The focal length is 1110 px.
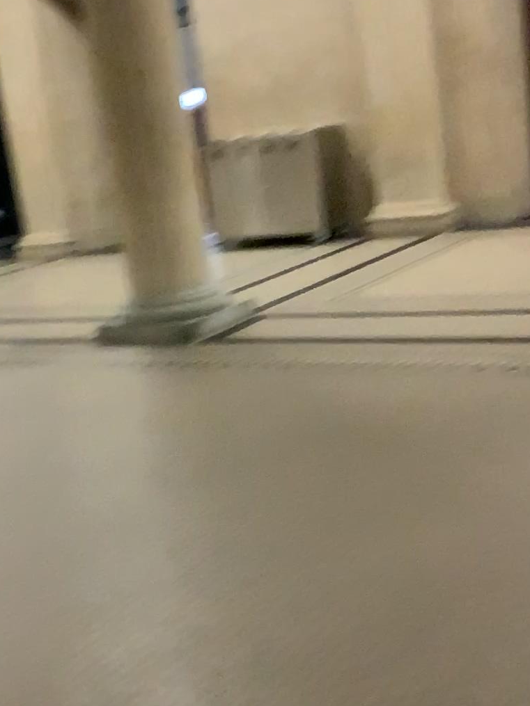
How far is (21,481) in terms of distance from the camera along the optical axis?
4.47 metres

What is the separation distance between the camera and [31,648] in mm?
2993

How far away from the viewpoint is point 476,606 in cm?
293

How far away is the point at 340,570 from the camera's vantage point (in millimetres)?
3257

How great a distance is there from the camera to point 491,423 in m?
4.42

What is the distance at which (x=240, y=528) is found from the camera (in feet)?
12.1

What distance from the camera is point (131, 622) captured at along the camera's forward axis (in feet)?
10.1

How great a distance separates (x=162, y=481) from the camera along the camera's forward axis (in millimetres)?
4268
